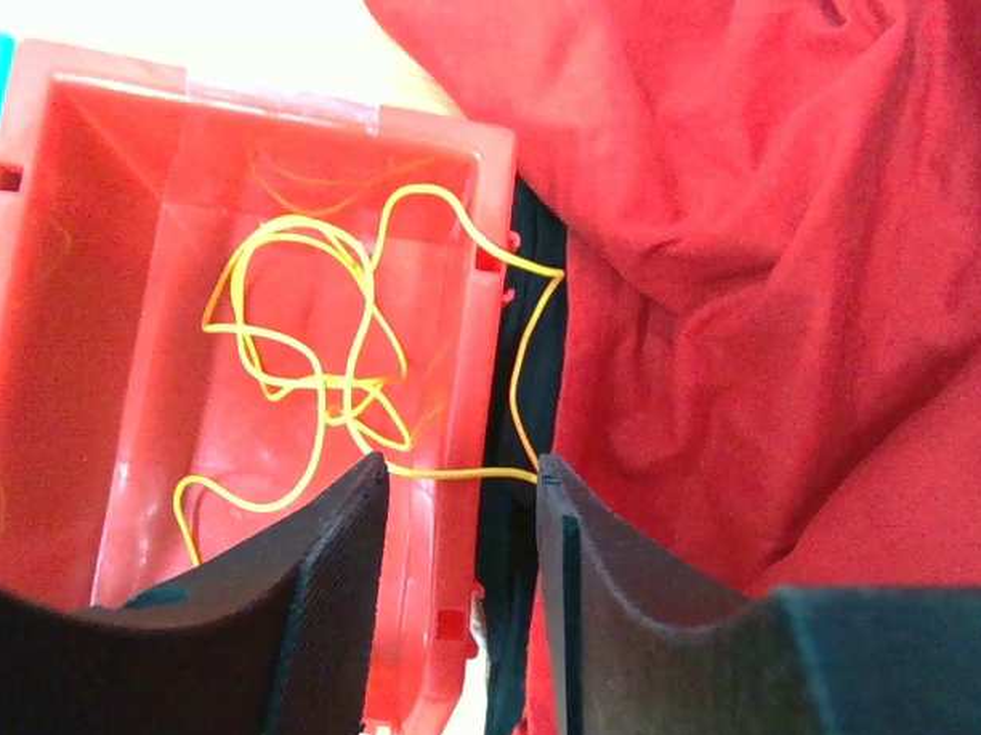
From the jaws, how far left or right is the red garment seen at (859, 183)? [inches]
right: 4.3 in
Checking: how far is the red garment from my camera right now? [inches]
7.6 in
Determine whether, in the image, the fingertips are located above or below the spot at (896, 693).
above
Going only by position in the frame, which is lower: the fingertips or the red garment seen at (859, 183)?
the fingertips
